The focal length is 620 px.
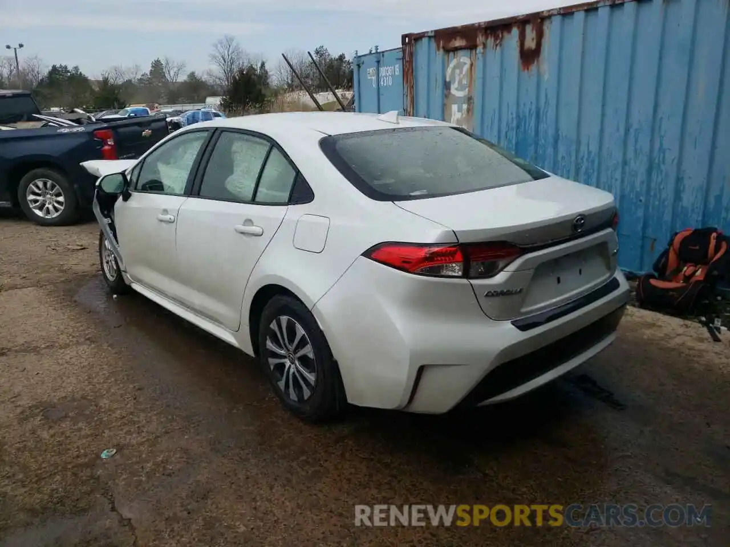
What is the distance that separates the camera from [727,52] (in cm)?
476

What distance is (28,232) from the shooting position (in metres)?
8.26

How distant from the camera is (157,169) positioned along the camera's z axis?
438 centimetres

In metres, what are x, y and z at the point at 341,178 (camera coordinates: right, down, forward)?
(-0.11, -0.46, 2.95)

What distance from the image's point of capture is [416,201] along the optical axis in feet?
9.07

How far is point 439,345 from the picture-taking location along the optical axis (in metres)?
2.51

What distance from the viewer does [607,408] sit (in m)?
3.41

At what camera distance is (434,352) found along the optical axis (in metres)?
2.52

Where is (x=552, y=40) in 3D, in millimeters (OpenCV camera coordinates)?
(1809, -2242, 5922)

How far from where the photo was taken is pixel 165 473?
9.46ft

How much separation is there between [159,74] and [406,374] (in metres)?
74.5

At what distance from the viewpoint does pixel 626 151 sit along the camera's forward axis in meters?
5.54

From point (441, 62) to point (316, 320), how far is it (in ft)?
17.0

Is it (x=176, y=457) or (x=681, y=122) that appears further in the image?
(x=681, y=122)

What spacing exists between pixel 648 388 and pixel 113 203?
411cm

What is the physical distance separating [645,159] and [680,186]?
39 centimetres

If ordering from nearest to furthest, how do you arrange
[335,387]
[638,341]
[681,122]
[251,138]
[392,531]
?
[392,531] → [335,387] → [251,138] → [638,341] → [681,122]

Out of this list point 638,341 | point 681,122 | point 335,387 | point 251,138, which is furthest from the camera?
point 681,122

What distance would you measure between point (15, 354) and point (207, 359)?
4.52 feet

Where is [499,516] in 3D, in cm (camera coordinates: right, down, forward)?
(56, 101, 256)

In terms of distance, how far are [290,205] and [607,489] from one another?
1984 millimetres

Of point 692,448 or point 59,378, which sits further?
point 59,378

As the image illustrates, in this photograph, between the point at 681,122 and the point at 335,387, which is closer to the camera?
the point at 335,387
